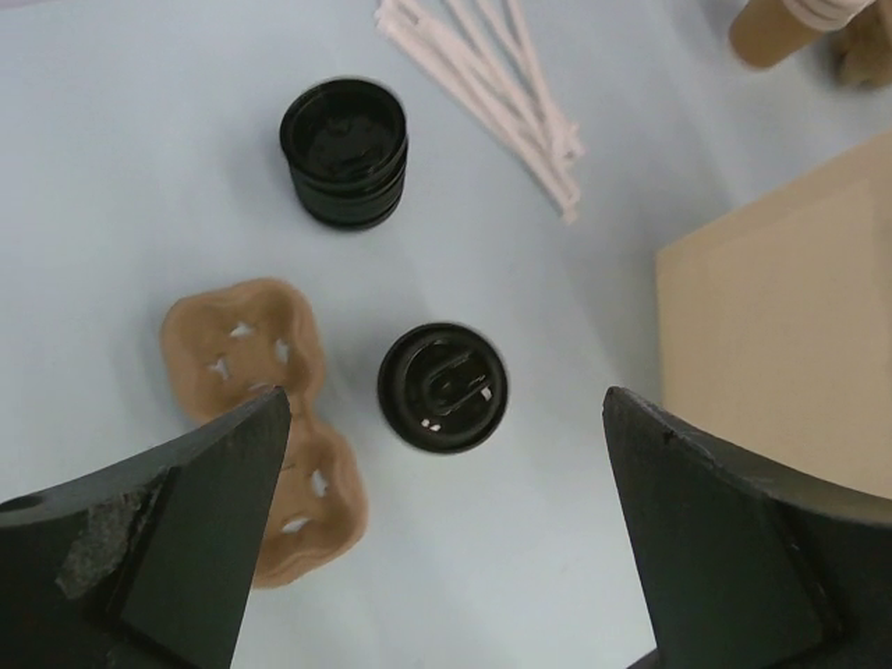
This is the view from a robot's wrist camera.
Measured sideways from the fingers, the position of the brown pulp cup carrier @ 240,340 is 16.3 centimeters to the left.
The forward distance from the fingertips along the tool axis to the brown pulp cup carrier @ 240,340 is 19.0 centimeters.
